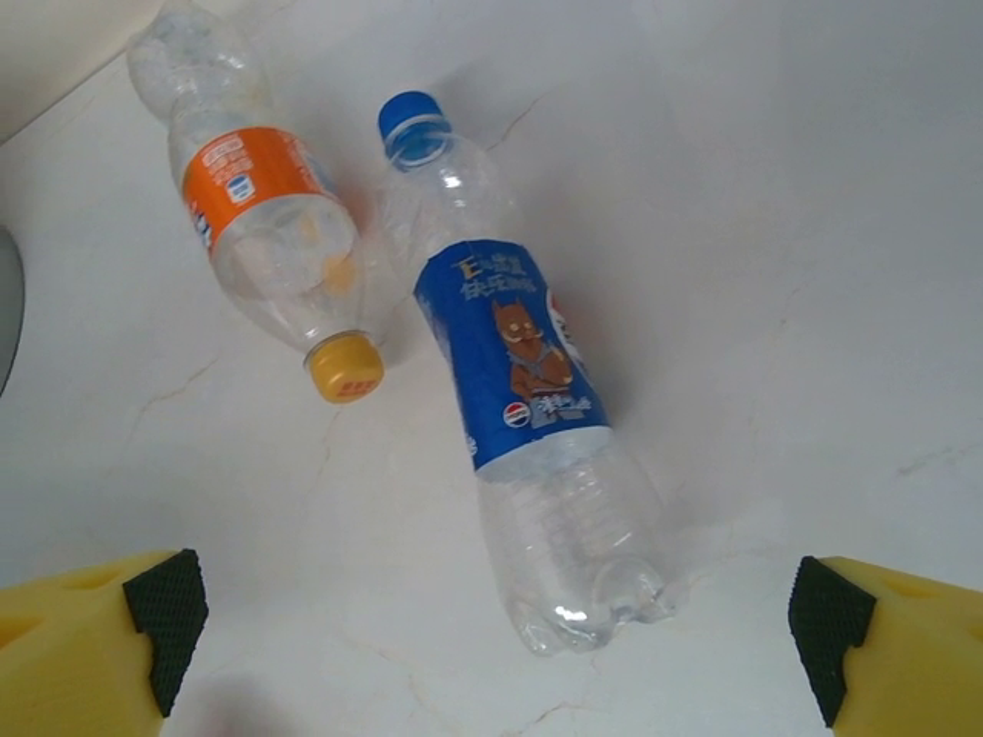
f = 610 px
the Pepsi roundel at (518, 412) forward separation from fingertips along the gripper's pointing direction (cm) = 9.5
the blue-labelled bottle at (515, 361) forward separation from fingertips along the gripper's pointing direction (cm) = 10.8
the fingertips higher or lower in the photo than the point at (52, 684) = higher
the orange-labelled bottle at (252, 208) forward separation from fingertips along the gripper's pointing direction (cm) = 19.6
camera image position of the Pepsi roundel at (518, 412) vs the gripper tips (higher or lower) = higher
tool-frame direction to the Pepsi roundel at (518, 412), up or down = down
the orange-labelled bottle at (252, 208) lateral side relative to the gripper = left
